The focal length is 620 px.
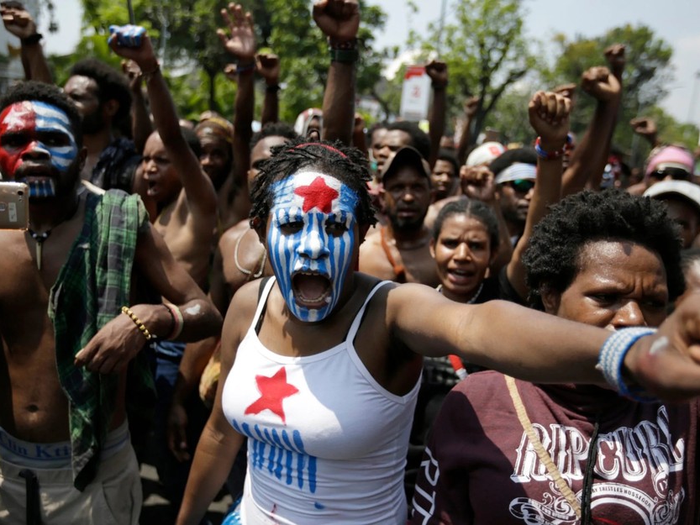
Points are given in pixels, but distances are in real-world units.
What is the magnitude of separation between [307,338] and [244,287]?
0.44 m

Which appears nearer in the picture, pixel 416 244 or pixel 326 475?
pixel 326 475

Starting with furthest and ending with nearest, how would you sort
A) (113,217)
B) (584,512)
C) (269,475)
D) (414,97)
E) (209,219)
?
1. (414,97)
2. (209,219)
3. (113,217)
4. (269,475)
5. (584,512)

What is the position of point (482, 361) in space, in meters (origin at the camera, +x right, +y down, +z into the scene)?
(0.29, 0.21, 1.33)

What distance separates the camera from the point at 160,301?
2864 mm

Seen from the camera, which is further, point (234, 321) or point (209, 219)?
point (209, 219)

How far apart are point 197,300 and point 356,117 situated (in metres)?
2.69

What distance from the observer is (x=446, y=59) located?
24477 mm

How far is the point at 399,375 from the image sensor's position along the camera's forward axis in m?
1.79

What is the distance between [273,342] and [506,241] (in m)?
2.12

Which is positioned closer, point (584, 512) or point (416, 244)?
point (584, 512)

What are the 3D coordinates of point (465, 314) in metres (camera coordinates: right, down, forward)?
(0.27, 0.12, 1.42)

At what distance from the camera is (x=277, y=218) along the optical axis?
1862 millimetres

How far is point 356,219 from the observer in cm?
192

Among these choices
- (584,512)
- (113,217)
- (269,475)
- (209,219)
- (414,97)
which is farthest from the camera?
(414,97)

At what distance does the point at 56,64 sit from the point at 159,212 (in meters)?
10.5

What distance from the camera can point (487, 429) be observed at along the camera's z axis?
1.74 metres

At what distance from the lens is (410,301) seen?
1676mm

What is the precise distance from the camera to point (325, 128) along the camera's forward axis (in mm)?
2843

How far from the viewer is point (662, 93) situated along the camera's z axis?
45.6 metres

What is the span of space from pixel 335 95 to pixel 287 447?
164 cm

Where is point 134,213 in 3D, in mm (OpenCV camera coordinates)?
(-887, -201, 2567)

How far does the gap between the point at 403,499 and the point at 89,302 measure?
1.42 m
